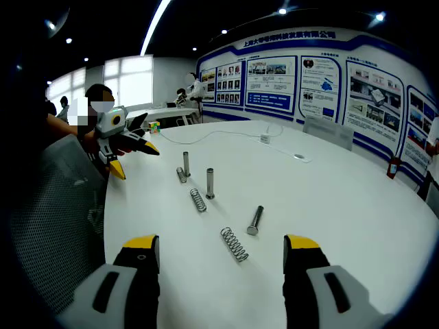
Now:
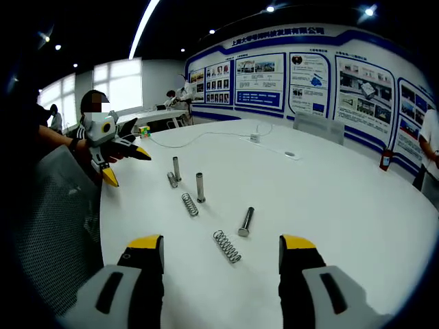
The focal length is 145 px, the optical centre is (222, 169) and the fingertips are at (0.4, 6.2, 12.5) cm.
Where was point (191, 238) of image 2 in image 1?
[198, 235]
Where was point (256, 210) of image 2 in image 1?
[265, 209]
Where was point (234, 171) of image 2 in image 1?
[244, 170]
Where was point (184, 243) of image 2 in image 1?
[190, 239]
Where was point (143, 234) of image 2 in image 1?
[142, 233]
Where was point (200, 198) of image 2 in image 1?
[209, 194]
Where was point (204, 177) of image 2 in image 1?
[214, 174]
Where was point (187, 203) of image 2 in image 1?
[195, 199]
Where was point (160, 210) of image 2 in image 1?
[167, 204]
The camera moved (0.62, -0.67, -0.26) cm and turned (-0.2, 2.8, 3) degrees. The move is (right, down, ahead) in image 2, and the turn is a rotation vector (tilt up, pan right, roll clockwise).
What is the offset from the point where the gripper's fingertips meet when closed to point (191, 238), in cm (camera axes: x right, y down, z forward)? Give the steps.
Match in image 1: (198, 235)
Lens distortion: small
Corrected for the turn = (198, 235) rotated by (0.2, -2.8, -3) degrees = (194, 236)
Shift in x = 194 - 191 = 3 px, too small to triangulate
Depth ≈ 19.1 cm
Right of the camera ≈ -4.4 cm
Down from the camera ≈ 10.1 cm
Offset = (right, down, depth) - fingertips = (-4.4, 10.1, 19.1) - (0.4, 6.2, 12.5) = (-4.8, 3.9, 6.6) cm
Would closing now pinch that exact spot? no
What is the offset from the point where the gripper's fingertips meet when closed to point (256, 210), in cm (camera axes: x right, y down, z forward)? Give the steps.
Match in image 1: (265, 209)
Lens distortion: small
Corrected for the turn = (265, 209) rotated by (0.2, -2.8, -3) degrees = (259, 206)
Shift in y = 206 - 210 = -4 px, too small to triangulate
Depth ≈ 24.6 cm
Right of the camera ≈ 6.2 cm
Down from the camera ≈ 7.2 cm
Offset = (right, down, depth) - fingertips = (6.2, 7.2, 24.6) - (0.4, 6.2, 12.5) = (5.8, 1.0, 12.1) cm
Would closing now pinch that exact spot? no
